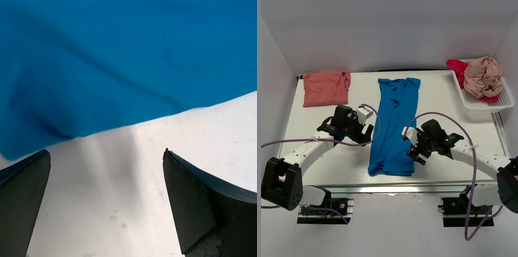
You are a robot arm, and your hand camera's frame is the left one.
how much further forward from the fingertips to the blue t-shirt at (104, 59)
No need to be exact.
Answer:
Approximately 0.07 meters.
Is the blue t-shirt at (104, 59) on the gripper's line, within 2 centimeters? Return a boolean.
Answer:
False
